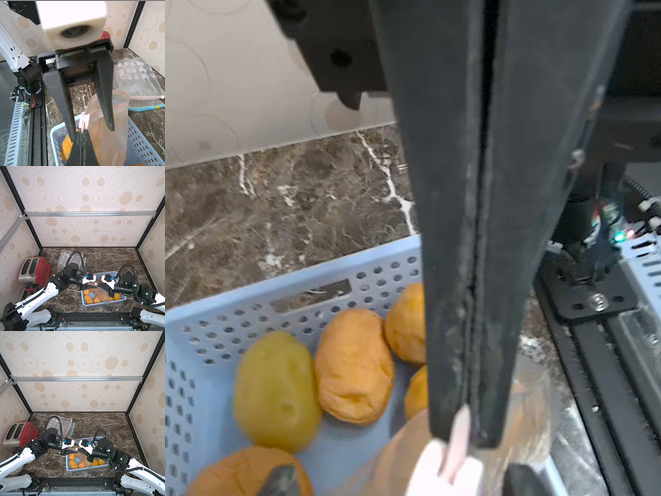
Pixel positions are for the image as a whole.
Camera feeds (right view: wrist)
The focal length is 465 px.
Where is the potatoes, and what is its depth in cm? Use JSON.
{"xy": [354, 366], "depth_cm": 35.5}
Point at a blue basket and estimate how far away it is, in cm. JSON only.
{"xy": [174, 384], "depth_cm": 37.0}
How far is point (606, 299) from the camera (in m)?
0.409
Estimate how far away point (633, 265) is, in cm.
43.5
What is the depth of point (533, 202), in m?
0.079
